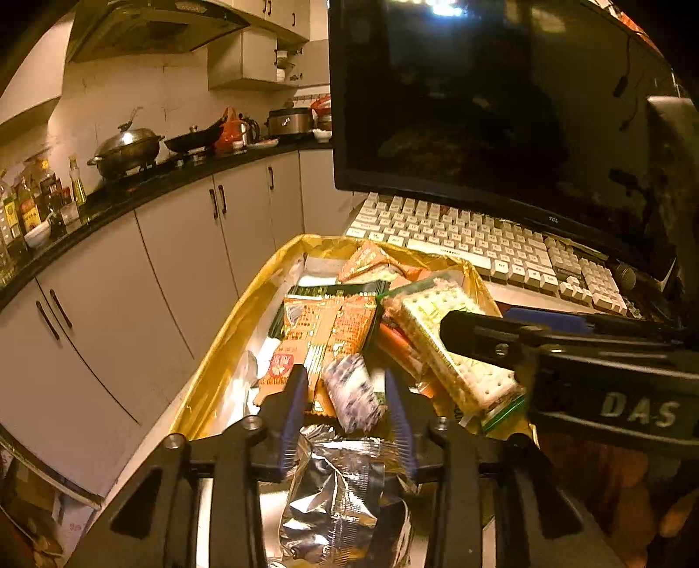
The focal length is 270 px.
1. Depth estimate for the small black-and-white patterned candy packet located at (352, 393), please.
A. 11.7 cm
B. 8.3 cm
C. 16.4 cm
A.
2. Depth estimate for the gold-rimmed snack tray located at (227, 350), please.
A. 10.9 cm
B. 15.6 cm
B.
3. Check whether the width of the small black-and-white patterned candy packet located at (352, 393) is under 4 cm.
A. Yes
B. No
A.
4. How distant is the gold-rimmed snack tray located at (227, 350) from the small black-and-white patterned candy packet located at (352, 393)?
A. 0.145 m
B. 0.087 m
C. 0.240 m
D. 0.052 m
B.
